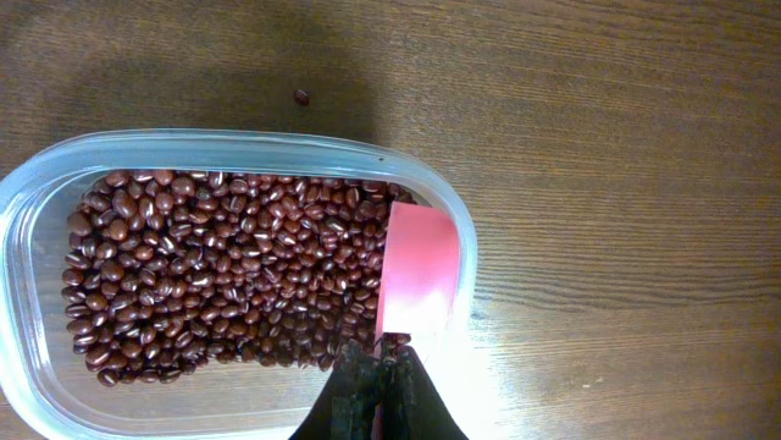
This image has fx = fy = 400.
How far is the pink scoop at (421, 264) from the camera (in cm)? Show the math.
True size ≈ 4.6 cm
Endpoints: (413, 334), (428, 208)
Size in pixels = √((428 - 413)² + (334 - 208)²) = 127 px
Depth = focal length × true size / size in pixels = 400 × 4.6 / 127 = 14.5 cm
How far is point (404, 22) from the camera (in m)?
0.192
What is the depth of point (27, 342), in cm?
12.7
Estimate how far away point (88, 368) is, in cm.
15.0
